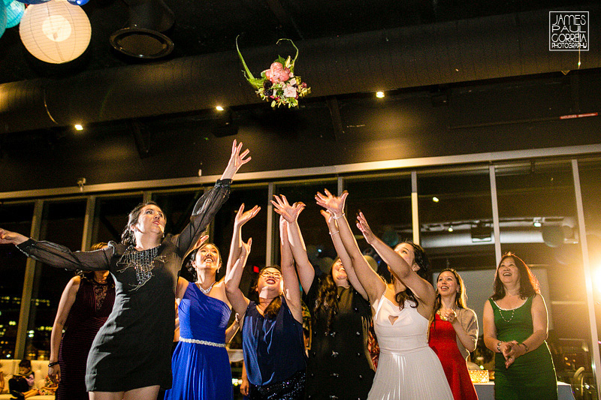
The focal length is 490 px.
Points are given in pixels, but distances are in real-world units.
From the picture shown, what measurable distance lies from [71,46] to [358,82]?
2.46m

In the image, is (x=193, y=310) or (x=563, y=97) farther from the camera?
(x=563, y=97)

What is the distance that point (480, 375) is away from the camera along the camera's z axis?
14.2 feet

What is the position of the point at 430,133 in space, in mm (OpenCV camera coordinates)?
(1551, -791, 5898)

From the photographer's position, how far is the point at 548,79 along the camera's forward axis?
558 centimetres

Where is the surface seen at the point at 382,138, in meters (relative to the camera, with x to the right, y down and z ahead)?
(1.01, -0.76, 6.06)

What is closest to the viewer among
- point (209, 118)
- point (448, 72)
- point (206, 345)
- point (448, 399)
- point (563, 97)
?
point (448, 399)

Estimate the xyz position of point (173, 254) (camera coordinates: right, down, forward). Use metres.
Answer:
(-0.71, 0.31, 2.75)

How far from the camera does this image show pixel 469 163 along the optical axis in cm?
577

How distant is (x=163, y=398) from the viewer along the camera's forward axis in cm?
361

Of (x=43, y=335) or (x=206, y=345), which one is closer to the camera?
(x=206, y=345)

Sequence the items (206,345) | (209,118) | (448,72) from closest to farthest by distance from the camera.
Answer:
(206,345) → (448,72) → (209,118)

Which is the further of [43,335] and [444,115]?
[43,335]

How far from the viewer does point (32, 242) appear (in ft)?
8.14

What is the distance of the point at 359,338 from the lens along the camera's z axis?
3092mm

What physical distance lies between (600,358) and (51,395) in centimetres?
605

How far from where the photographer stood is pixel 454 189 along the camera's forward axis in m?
6.01

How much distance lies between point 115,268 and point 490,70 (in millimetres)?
3522

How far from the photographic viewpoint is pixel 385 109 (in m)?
6.14

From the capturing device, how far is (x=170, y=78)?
5.02 m

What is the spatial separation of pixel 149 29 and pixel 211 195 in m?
2.19

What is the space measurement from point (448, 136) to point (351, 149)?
45.9 inches

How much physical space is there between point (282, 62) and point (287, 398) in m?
2.42
